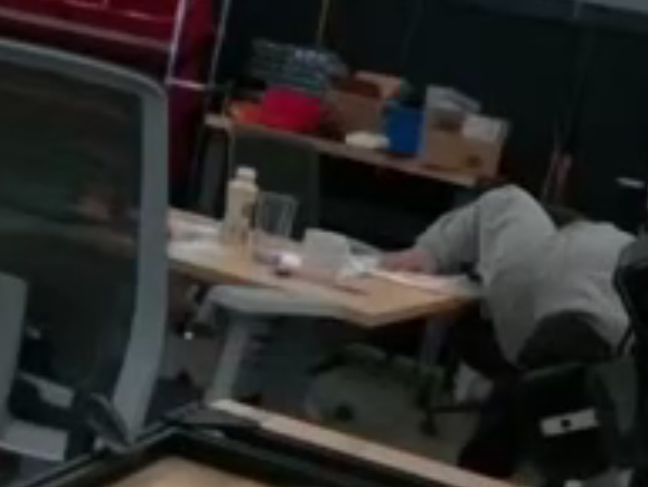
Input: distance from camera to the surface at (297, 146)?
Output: 4.32 m or so.
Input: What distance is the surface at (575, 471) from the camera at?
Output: 0.61 m or so.
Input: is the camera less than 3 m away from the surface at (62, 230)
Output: Yes
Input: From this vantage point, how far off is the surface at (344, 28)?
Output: Depth: 4.99 m.
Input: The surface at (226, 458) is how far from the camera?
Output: About 0.83 m.
